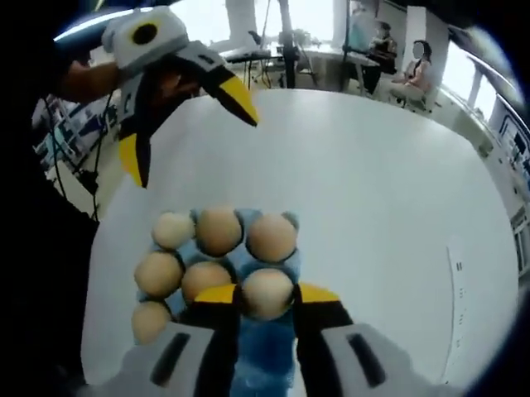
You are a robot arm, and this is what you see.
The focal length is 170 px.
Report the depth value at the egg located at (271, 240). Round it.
approx. 0.13 meters
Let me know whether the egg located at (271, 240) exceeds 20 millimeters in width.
yes
